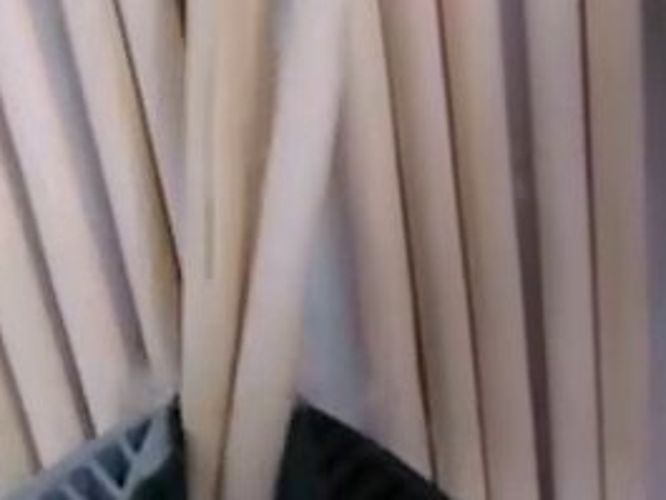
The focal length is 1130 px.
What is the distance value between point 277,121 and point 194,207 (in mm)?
14

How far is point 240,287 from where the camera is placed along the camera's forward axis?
4.88 inches

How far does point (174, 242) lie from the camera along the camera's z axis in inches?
5.11

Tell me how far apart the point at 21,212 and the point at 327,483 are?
0.155 feet

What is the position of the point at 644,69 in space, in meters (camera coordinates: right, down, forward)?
(0.034, -0.020, 0.125)

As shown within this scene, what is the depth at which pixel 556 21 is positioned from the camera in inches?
4.80

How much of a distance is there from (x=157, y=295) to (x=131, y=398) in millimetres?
13

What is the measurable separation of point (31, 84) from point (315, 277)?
38 millimetres

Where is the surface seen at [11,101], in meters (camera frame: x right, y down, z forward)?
(-0.036, -0.017, 0.124)

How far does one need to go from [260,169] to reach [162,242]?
16 millimetres

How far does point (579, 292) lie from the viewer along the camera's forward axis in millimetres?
129

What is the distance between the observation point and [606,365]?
13.2 cm

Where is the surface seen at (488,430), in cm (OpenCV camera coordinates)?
(1.8, 2.1, 13.4)

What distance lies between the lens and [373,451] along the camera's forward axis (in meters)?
0.119

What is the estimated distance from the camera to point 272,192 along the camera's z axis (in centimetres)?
12.0

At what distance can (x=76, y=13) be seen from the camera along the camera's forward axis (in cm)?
12.2

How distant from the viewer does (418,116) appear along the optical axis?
124 mm

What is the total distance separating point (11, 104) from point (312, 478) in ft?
0.173
